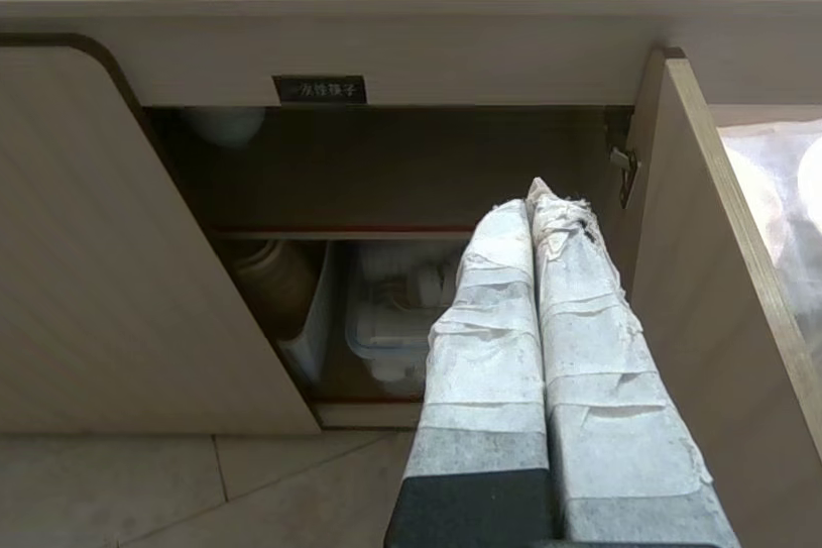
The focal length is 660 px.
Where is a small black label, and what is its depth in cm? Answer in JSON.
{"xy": [302, 89], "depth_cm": 47.6}
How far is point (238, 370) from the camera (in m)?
0.871
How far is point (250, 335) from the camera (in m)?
0.780
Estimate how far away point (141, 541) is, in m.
1.051
